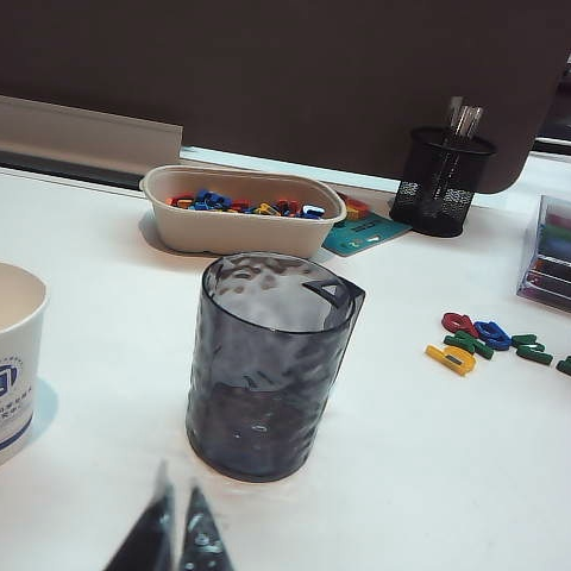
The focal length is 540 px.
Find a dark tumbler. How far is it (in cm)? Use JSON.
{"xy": [276, 318], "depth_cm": 31.3}
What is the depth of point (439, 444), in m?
0.322
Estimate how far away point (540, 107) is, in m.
0.618
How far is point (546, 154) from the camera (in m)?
1.004
